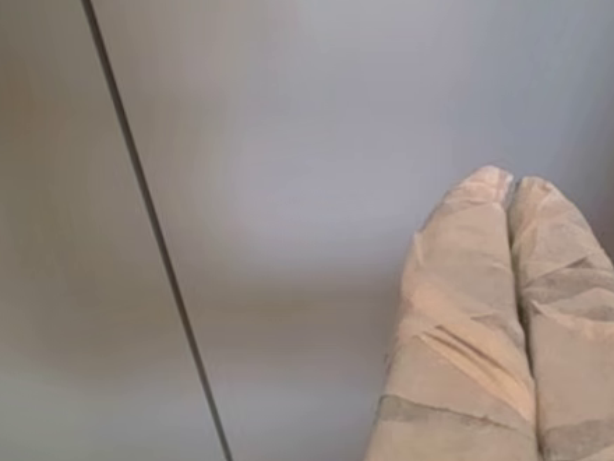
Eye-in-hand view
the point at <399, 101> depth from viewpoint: 49.0 cm
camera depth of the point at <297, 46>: 46.4 cm
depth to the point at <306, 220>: 54.4 cm
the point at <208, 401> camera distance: 66.0 cm
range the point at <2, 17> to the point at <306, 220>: 19.4 cm
